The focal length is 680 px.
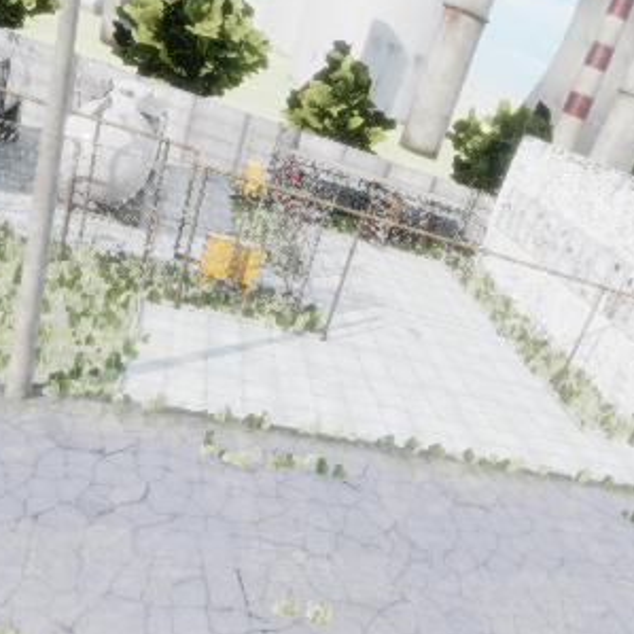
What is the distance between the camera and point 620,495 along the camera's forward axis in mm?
19060

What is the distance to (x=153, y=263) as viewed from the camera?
74.5 ft

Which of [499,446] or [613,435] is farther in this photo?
[613,435]

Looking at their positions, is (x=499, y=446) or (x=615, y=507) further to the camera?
(x=499, y=446)

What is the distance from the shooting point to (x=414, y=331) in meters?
26.8

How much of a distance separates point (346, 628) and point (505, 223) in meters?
32.9

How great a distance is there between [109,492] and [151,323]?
8.00m

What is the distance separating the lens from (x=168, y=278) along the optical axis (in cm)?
2375

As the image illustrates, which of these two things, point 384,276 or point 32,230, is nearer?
point 32,230

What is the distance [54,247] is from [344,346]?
380 inches

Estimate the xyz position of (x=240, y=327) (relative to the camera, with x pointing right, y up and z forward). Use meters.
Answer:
(-2.29, -0.46, 22.30)

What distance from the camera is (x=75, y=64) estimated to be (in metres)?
38.8

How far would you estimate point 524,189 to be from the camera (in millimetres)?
37017

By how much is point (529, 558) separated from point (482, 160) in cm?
3531

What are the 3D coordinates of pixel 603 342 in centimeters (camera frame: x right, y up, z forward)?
(1203, -112, 2701)

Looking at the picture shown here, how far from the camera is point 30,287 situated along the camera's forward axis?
1449 cm

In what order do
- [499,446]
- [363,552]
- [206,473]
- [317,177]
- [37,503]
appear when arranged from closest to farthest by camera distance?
[37,503] → [363,552] → [206,473] → [499,446] → [317,177]

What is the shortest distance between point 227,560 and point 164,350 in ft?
26.8

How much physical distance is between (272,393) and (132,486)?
5855mm

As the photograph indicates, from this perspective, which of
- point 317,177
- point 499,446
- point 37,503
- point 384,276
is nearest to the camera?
point 37,503

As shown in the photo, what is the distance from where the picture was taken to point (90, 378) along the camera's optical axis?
55.8ft

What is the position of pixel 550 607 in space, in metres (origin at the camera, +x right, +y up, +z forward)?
(5.01, -6.26, 13.50)

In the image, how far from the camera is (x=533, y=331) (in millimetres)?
31792
